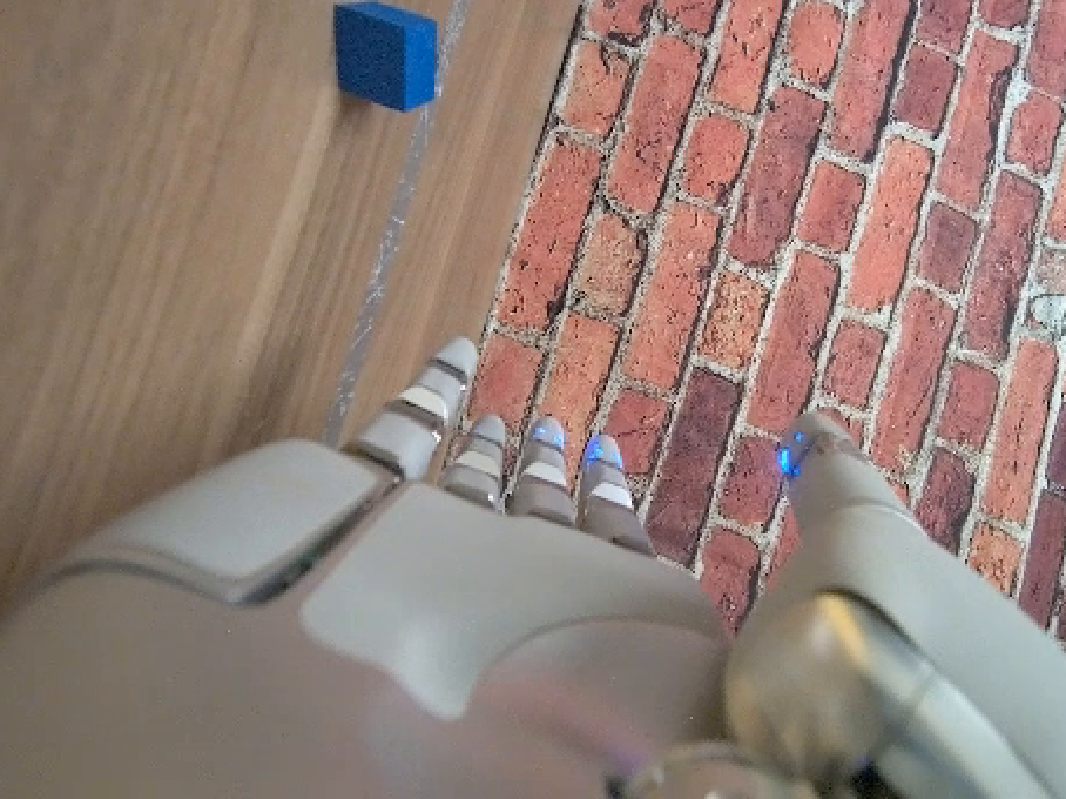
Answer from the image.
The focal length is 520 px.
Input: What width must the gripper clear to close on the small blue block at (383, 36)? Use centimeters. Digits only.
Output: 3.4
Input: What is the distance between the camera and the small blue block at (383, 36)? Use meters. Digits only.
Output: 0.178
